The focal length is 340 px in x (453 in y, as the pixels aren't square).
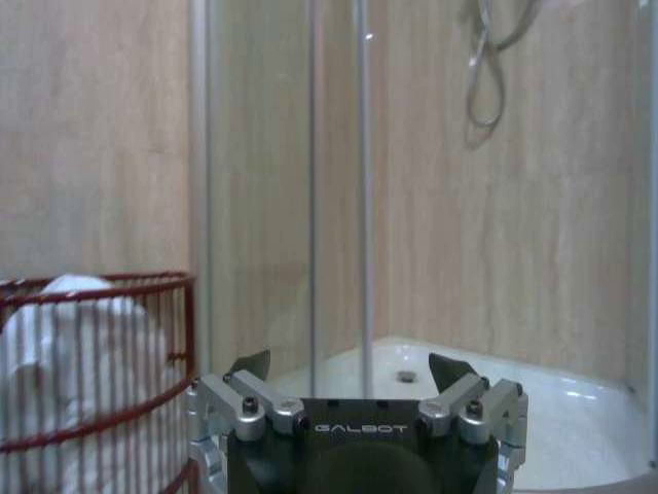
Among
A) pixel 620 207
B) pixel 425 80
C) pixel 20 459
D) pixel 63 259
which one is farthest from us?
pixel 425 80

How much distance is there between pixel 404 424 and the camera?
0.12 meters

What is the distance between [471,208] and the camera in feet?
3.93

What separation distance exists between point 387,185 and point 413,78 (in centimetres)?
33.7

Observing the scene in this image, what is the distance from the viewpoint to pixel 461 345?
120.9 cm

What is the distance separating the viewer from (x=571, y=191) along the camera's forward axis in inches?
40.02

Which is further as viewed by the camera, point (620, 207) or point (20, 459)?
point (620, 207)

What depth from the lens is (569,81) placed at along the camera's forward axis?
1030mm

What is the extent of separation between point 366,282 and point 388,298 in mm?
888

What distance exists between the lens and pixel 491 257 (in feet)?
3.78

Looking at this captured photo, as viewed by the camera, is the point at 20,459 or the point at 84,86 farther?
the point at 84,86

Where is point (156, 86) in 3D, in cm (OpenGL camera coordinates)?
(-38.5, 27.0, -72.8)

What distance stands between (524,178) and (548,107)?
0.18m

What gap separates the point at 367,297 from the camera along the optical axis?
532mm

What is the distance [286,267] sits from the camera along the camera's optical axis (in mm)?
609

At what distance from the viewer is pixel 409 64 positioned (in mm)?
1364

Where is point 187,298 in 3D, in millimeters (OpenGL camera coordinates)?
(-280, -68, -643)

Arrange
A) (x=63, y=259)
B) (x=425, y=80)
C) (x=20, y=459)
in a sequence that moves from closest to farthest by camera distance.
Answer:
(x=20, y=459) → (x=63, y=259) → (x=425, y=80)

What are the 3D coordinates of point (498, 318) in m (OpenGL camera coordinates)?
(0.562, -0.170, -1.134)

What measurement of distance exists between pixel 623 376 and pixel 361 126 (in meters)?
0.96

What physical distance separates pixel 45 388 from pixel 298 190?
1.351 feet

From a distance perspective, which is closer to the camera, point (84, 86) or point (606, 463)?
point (84, 86)

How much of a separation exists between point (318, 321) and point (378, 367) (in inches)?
26.61
